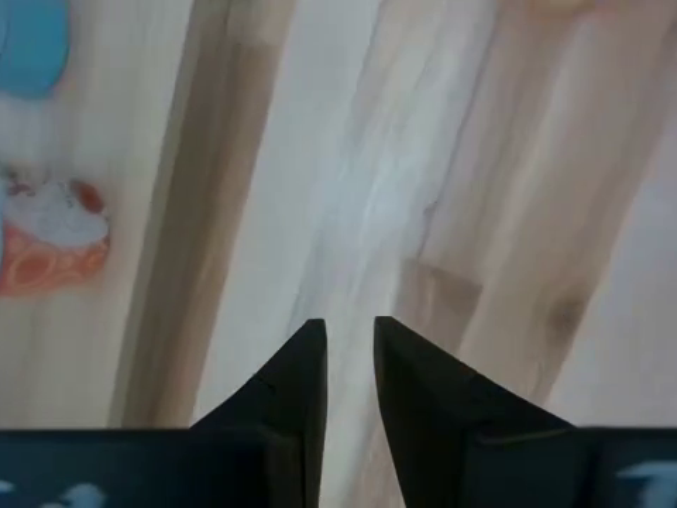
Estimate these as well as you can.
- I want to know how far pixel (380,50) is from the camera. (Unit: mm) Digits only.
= 226
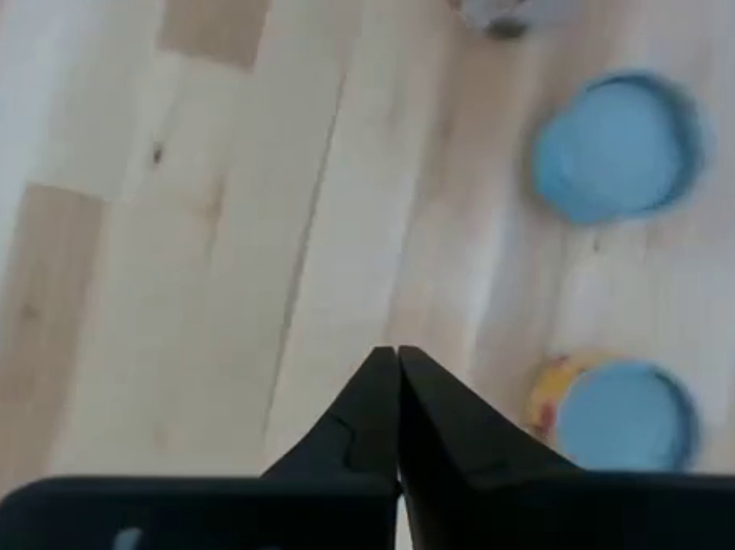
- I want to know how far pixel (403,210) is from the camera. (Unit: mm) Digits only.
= 262
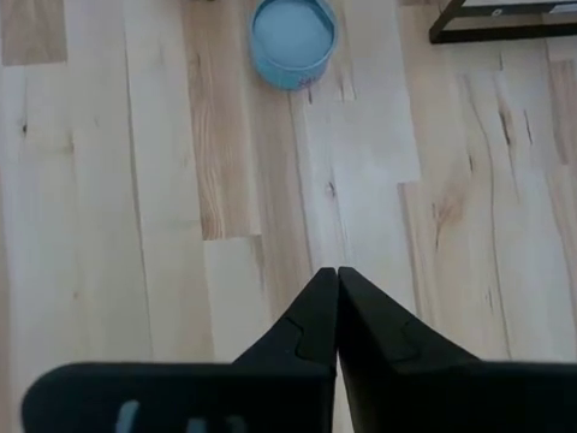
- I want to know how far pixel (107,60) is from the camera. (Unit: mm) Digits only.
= 317
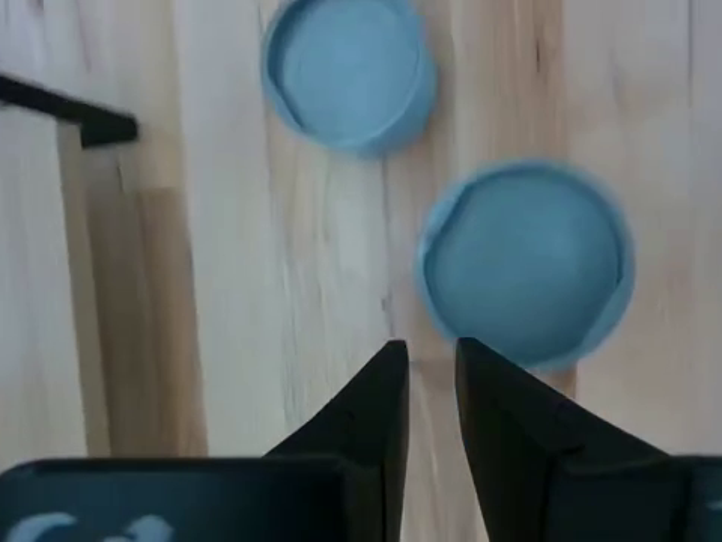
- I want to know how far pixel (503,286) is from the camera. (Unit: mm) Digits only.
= 153
